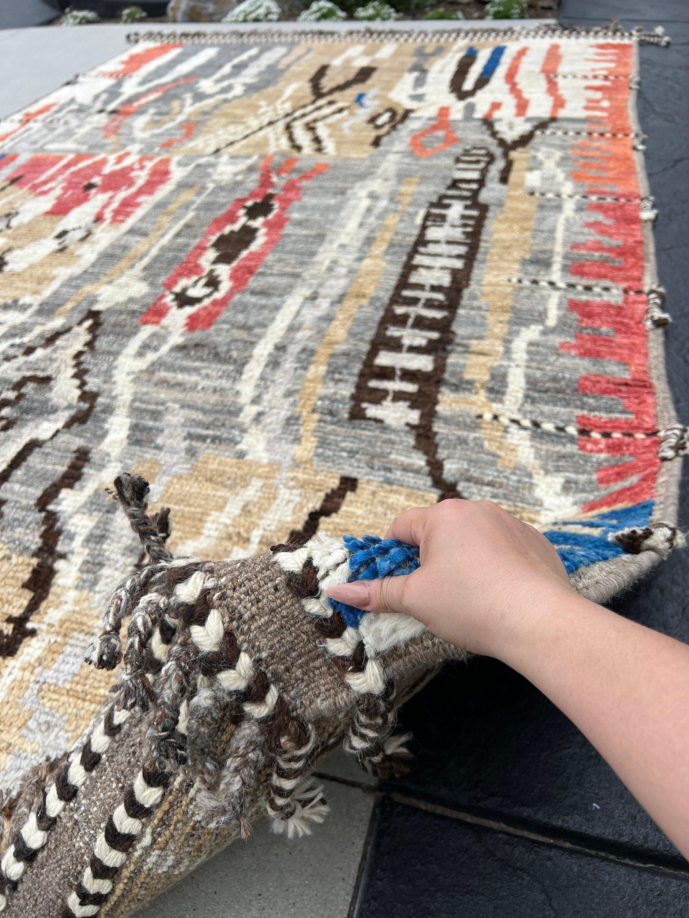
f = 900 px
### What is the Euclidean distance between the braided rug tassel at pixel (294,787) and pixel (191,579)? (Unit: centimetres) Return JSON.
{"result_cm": 14.1}

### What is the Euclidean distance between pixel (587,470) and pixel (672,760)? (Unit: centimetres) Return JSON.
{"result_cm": 43.5}

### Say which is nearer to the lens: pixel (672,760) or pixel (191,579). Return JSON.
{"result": "pixel (672,760)"}

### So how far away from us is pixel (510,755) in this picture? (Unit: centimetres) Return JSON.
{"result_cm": 61.4}

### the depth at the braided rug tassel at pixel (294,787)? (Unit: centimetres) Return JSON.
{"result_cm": 53.9}

